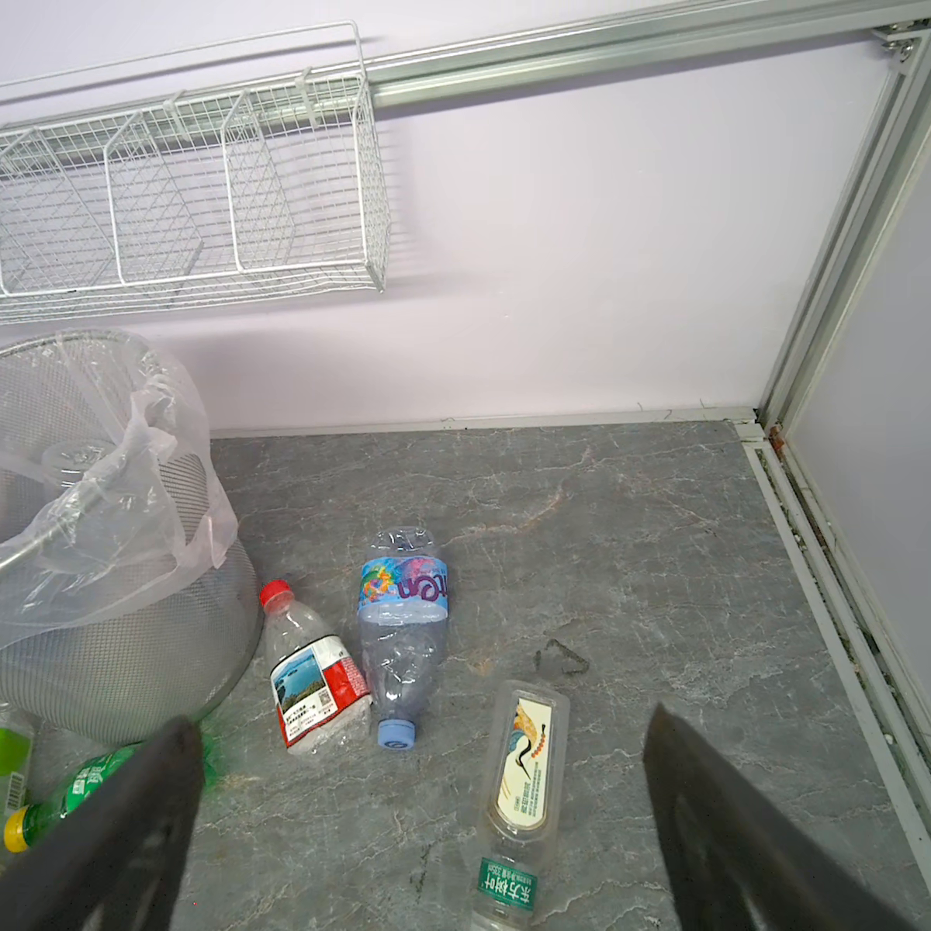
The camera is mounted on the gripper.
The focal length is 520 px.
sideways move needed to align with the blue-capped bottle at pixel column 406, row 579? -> left: 1.4 centimetres
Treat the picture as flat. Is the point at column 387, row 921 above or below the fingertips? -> below
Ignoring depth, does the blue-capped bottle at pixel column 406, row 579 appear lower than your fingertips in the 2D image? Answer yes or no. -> no
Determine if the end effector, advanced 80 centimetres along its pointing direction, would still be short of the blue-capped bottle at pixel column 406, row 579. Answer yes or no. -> no
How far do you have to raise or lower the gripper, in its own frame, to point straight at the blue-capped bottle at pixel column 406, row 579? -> down: 24.7 centimetres
